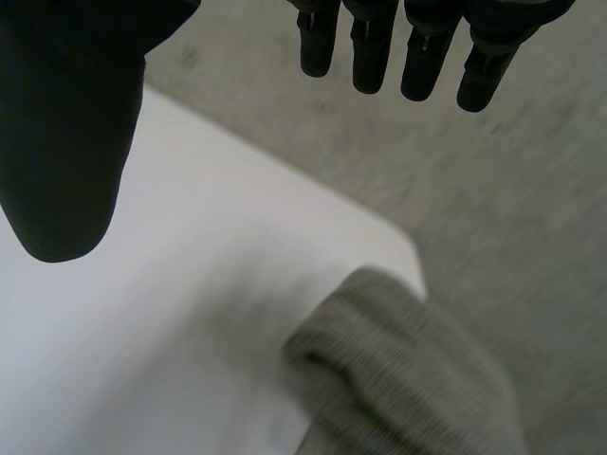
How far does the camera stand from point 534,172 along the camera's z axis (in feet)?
1.820

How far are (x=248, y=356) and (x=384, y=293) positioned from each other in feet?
0.467

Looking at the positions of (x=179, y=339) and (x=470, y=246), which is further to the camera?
(x=470, y=246)

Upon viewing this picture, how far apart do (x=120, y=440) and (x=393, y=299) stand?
0.240 meters

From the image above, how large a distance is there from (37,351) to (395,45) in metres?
0.503

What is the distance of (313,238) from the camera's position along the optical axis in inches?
18.32

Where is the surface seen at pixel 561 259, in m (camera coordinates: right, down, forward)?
(0.438, 0.058, 0.621)

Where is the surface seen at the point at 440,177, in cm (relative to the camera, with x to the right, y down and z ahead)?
(21.8, -7.3, 57.9)

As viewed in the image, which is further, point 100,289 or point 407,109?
point 407,109

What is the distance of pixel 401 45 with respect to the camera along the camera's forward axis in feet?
1.621

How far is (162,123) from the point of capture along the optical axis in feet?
1.641

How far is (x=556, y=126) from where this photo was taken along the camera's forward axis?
20.42 inches

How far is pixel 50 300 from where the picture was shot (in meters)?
0.242

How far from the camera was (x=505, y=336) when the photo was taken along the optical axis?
721 millimetres

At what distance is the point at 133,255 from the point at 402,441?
23.8 centimetres

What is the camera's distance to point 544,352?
728mm

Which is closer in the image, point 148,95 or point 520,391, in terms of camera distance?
point 148,95

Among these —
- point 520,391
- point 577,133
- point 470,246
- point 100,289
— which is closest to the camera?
point 100,289

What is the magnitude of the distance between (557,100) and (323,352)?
0.494m

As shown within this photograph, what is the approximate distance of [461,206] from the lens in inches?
23.55

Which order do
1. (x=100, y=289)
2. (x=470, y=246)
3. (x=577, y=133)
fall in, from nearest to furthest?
(x=100, y=289) → (x=577, y=133) → (x=470, y=246)

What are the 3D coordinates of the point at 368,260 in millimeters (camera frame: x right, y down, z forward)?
(90, 47, 492)

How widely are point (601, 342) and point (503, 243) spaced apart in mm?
310
